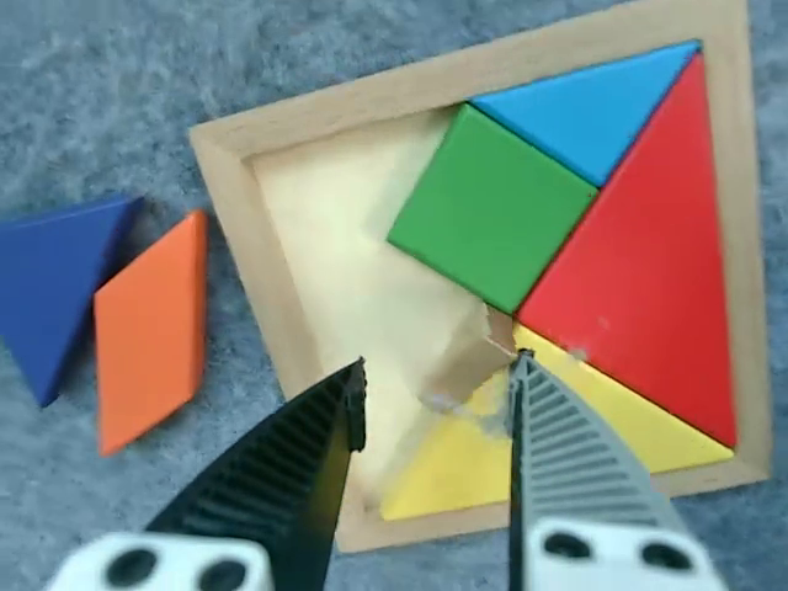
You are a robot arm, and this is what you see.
Vertical direction in the photo, the yellow triangle located at (x=640, y=432) to the light blue triangle located at (x=591, y=106): up.
Carrying the orange parallelogram to the green square means a horizontal move to the right in the frame.
In the frame, the yellow triangle located at (x=640, y=432) relative to the green square is on the right.
